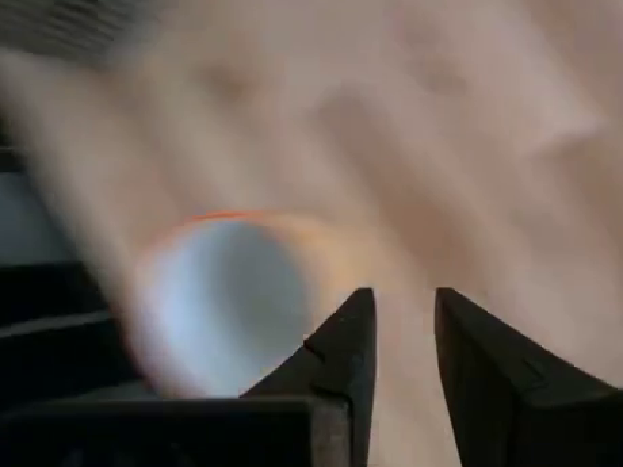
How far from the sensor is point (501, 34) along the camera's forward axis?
0.774 feet

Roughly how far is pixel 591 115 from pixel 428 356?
0.169m

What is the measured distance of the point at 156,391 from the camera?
33.0 centimetres

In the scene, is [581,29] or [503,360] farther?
[581,29]

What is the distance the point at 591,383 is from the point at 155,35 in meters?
0.324

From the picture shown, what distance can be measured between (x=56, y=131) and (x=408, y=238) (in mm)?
263

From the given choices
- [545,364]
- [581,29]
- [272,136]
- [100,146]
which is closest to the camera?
[545,364]

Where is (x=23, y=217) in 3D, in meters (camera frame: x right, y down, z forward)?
(-0.212, -0.012, 0.353)

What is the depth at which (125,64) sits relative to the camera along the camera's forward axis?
315 mm

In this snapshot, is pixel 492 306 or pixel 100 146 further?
pixel 100 146

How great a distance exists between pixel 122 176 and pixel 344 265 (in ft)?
0.557

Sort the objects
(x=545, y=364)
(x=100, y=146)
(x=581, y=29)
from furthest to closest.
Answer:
(x=100, y=146) > (x=581, y=29) > (x=545, y=364)

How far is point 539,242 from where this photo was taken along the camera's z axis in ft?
0.785

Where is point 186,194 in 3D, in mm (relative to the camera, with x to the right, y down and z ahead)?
(-83, -27, 309)

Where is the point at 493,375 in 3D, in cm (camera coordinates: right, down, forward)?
(2.8, 2.2, 6.5)

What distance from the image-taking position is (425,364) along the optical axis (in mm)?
267

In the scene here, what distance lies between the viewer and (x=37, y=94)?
0.339 meters

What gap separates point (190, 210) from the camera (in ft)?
1.014

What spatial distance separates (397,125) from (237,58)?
11.3 centimetres

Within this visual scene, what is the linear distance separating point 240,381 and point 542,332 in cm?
19.8

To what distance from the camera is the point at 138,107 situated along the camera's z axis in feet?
1.031

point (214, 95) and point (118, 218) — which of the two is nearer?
point (214, 95)

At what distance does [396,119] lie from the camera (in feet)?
0.851
